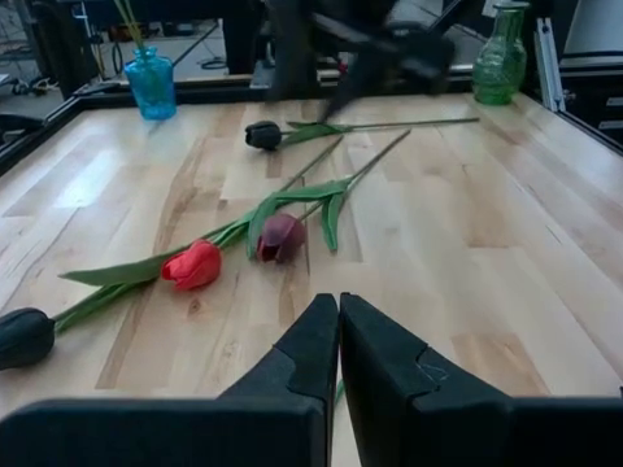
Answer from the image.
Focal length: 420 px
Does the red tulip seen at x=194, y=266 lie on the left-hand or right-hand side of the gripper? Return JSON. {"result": "left"}
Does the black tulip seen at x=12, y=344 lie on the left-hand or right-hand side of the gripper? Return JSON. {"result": "left"}
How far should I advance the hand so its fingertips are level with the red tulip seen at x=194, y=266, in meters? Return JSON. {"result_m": 0.186}
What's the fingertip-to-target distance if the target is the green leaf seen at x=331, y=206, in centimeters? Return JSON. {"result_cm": 30.1}
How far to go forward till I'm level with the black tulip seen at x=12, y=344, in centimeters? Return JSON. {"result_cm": 11.5}
